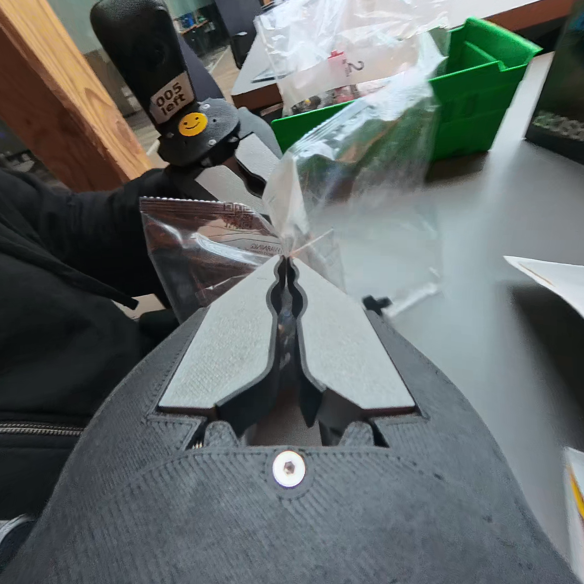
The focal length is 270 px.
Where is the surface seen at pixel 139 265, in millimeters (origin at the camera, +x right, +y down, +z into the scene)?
(-202, -36, 353)

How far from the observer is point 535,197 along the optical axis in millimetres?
282

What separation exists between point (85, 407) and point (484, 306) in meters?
0.344

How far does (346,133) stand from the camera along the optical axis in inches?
5.45

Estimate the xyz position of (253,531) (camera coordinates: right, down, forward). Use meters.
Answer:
(-0.006, 0.038, 0.043)

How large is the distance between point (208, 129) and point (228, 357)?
21.4 centimetres

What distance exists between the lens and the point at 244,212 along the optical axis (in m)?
0.146

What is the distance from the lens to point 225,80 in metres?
4.247

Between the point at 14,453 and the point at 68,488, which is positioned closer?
the point at 68,488

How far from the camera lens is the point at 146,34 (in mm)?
156

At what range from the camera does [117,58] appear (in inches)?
6.16

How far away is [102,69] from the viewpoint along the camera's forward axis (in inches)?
137.79

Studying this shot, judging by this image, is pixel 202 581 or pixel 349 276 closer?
pixel 202 581

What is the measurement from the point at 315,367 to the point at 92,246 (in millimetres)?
362

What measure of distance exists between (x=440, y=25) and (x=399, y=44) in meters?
0.102

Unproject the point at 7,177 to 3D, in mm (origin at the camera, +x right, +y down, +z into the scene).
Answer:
(-303, -122, 279)

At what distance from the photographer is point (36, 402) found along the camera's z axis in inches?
8.23

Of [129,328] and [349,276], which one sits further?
[129,328]

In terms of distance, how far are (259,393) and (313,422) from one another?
0.473ft

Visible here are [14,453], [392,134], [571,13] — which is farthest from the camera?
[571,13]

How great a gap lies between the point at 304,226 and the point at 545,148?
0.378 metres

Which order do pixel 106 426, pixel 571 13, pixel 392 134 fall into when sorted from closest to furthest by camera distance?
pixel 106 426
pixel 392 134
pixel 571 13

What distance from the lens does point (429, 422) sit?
0.207ft
